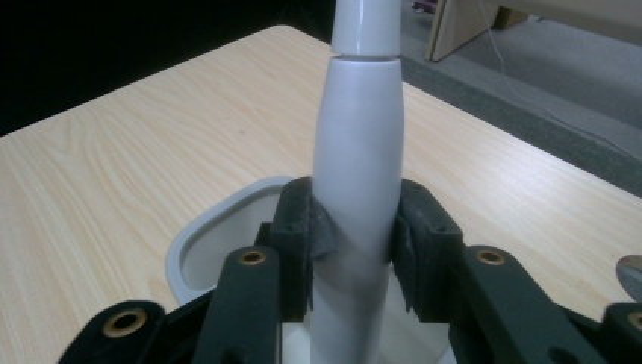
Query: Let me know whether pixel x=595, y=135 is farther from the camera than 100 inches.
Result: nope
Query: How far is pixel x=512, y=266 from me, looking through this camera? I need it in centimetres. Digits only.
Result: 6.6
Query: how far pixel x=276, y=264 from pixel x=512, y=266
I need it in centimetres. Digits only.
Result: 4.8
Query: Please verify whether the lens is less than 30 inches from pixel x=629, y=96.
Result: nope
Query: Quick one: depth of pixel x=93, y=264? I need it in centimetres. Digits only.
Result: 26.0
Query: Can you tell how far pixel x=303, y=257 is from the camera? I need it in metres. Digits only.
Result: 0.073
